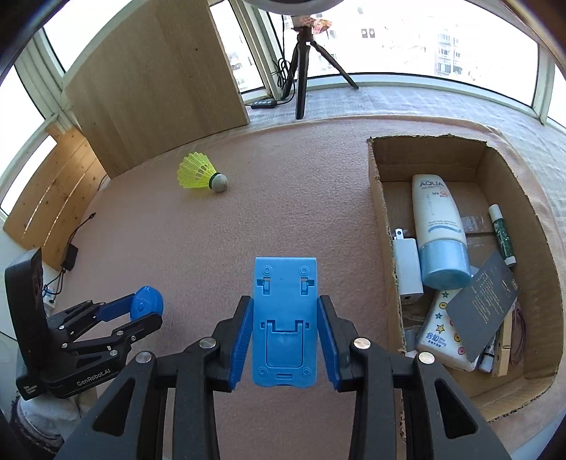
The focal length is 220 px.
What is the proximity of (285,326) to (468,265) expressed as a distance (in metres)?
0.142

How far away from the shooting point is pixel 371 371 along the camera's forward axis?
61 mm

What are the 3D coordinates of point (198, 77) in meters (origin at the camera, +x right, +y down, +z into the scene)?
(-0.176, -0.347, 0.325)

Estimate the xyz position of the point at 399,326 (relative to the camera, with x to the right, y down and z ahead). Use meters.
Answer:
(0.067, 0.046, 0.108)

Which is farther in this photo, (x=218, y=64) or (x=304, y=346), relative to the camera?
(x=218, y=64)

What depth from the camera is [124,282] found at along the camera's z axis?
0.922 ft

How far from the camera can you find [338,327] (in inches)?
3.46

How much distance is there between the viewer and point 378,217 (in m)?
0.197

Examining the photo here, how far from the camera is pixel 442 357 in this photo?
10.8 centimetres

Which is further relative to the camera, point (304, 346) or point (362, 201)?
point (362, 201)

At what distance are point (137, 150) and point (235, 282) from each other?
1.749ft

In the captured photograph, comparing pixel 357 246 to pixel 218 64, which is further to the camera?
pixel 218 64

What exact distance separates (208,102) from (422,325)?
1.680 feet

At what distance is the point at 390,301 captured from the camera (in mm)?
148

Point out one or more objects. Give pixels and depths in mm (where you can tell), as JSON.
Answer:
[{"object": "tripod", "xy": [302, 67], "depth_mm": 304}, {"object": "white sunscreen tube", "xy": [439, 226], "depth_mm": 144}, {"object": "glue stick", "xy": [501, 234]}, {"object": "white charger", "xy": [407, 265], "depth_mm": 147}, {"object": "flat blue phone stand", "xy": [285, 318], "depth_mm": 116}, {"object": "dark card", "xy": [483, 301]}]

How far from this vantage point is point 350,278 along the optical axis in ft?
0.641

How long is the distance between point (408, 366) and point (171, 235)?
32.3cm

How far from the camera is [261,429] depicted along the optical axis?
14.4cm
